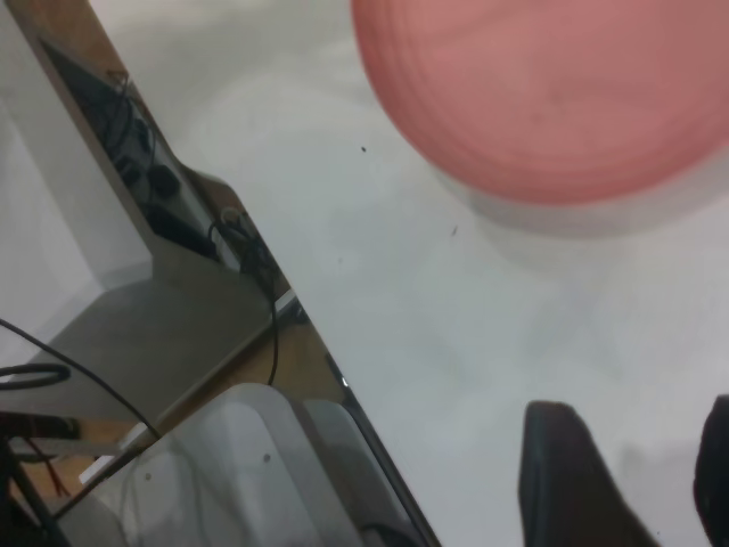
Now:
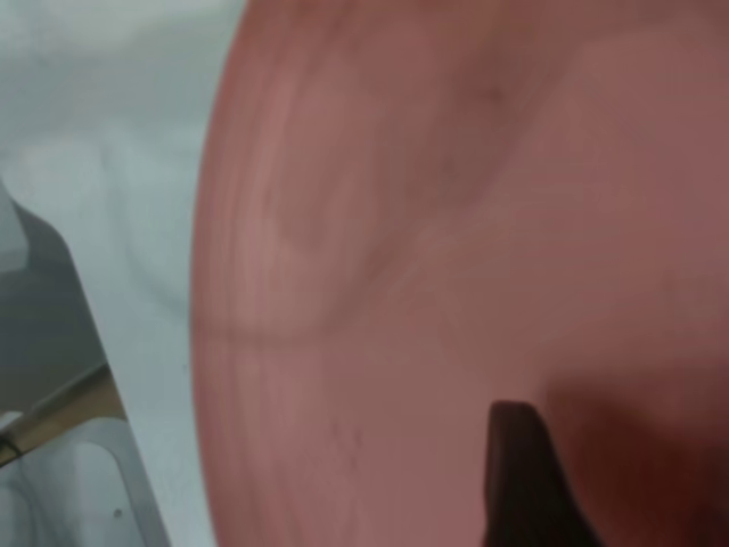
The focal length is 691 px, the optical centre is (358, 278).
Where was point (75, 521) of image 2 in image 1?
[231, 470]
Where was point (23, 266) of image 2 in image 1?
[150, 277]
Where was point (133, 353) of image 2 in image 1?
[300, 258]
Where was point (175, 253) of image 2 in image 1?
[321, 180]
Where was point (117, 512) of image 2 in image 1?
[266, 456]
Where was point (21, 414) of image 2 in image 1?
[149, 423]
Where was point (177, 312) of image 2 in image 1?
[328, 223]
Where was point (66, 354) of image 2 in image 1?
[186, 361]
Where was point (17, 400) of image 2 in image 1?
[147, 409]
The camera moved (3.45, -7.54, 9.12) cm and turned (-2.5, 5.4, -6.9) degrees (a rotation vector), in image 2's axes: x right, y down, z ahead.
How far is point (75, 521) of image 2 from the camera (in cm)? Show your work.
Match in image 1: (231, 470)
Lens distortion: small
With the camera's turn undone = (231, 470) rotated by (2.5, -5.4, 6.9) degrees = (143, 421)
Disparity in y = 421 - 521 = -100 px
Pixels from centre = 421 - 278 = 143 px
Depth = (focal length * move down - pixels from centre * move ahead) / disparity = (691 * (-7.54) - 143 * 9.12) / (-100) = (-5210.14 - 1304.16) / (-100) = -6514.3 / (-100) = 65.1 cm
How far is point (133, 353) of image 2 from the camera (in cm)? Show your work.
Match in image 1: (300, 258)
Lens distortion: small
With the camera's turn undone = (300, 258) rotated by (2.5, -5.4, 6.9) degrees = (238, 216)
Disparity in y = 216 - 353 = -137 px
Pixels from centre = 216 - 278 = -62 px
Depth = (focal length * move down - pixels from centre * move ahead) / disparity = (691 * (-7.54) - (-62) * 9.12) / (-137) = (-5210.14 - (-565.44)) / (-137) = -4644.7 / (-137) = 33.9 cm
